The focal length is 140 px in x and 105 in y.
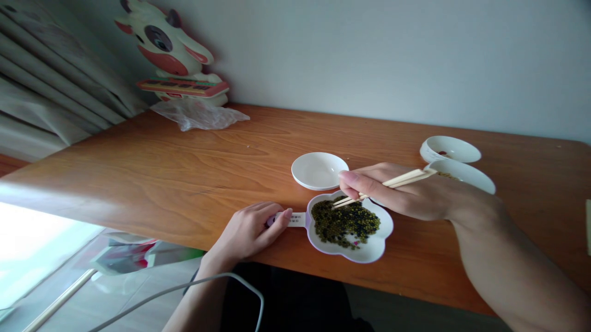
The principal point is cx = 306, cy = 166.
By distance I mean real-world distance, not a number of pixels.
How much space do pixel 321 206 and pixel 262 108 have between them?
21.99 inches

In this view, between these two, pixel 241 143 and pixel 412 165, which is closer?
pixel 412 165

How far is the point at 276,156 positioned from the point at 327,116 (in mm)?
314

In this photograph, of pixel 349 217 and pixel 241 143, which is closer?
pixel 349 217

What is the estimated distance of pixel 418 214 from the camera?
13.2 centimetres

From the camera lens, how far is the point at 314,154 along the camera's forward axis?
0.32 m

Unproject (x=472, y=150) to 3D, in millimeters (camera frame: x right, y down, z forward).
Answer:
(404, -53, 349)

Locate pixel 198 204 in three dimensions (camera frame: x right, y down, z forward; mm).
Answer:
(-220, 102, 290)

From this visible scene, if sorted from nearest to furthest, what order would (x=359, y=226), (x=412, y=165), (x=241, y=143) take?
1. (x=359, y=226)
2. (x=412, y=165)
3. (x=241, y=143)

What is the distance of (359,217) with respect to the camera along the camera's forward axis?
0.27m

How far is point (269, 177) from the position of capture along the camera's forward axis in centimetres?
33.8

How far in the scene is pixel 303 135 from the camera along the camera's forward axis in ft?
1.48

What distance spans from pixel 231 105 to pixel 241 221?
0.62 m

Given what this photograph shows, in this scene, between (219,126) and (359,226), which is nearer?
(359,226)

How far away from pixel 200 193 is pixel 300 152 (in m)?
0.26

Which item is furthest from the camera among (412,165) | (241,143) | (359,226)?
(241,143)

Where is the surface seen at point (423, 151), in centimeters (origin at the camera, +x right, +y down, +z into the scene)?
(29.7, -5.1, 36.3)

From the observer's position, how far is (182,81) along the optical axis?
47.4 centimetres

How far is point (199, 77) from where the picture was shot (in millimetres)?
473

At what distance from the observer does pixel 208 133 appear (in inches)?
17.77

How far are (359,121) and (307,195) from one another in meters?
0.41

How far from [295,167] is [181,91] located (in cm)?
50.8

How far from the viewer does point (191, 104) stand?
0.47 metres
